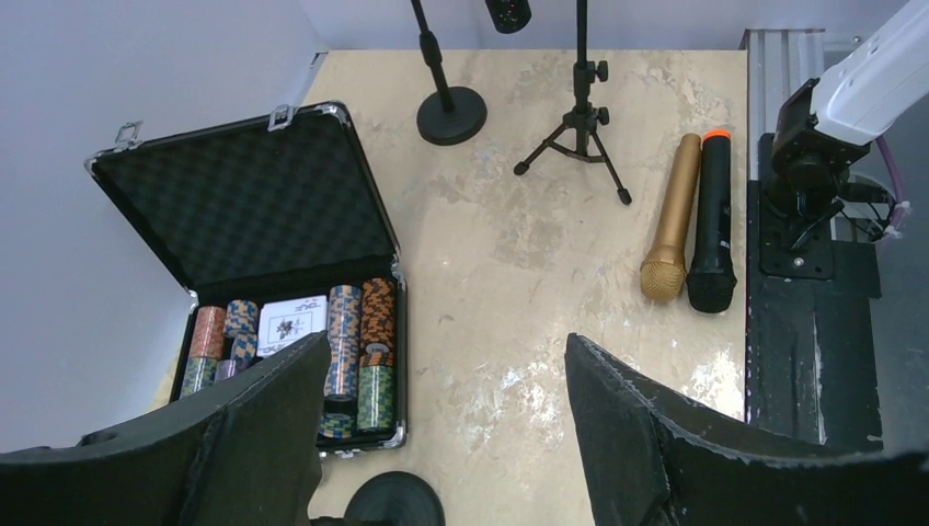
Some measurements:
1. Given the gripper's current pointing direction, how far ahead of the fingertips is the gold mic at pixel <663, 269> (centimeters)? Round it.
The gold mic at pixel <663, 269> is 26 cm ahead.
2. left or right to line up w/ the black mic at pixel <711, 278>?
Looks like right.
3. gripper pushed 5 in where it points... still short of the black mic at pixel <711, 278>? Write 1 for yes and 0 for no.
1
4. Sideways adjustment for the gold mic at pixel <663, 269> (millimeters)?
Approximately 216 mm right.
